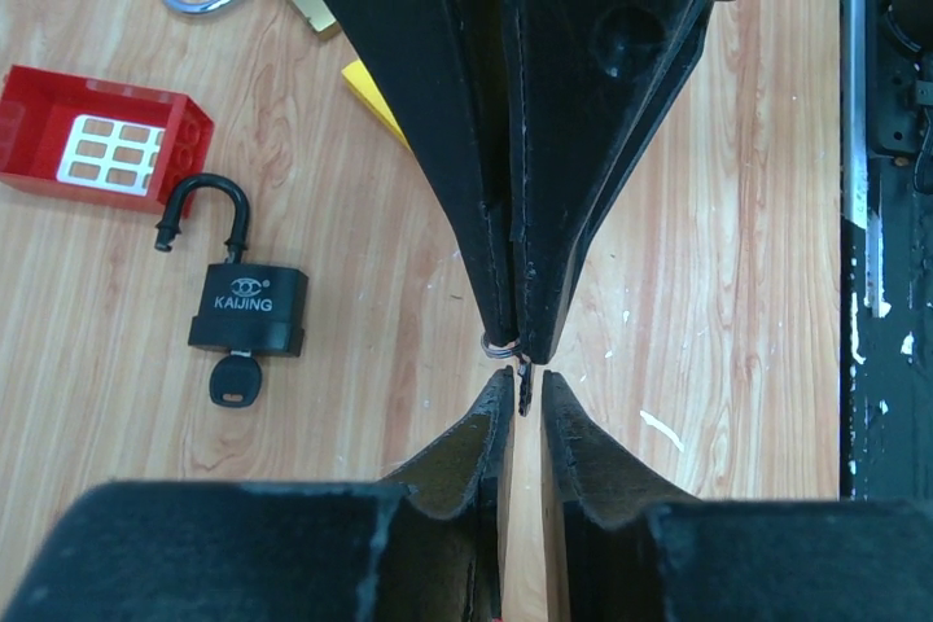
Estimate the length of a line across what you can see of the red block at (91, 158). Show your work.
Real size: about 7.0 cm
Edges: (84, 201), (105, 82)
Apparent size = sqrt((105 - 84)^2 + (201 - 82)^2) = 121 px
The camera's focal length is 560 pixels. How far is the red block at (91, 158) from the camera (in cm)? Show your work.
Distance from the camera = focal length * real size / apparent size = 560 * 7.0 / 121 = 32.4 cm
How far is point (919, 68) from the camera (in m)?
0.38
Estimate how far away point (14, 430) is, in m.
0.31
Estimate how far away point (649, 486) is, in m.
0.08
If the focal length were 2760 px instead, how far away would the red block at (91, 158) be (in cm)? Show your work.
Distance from the camera = focal length * real size / apparent size = 2760 * 7.0 / 121 = 159.7 cm
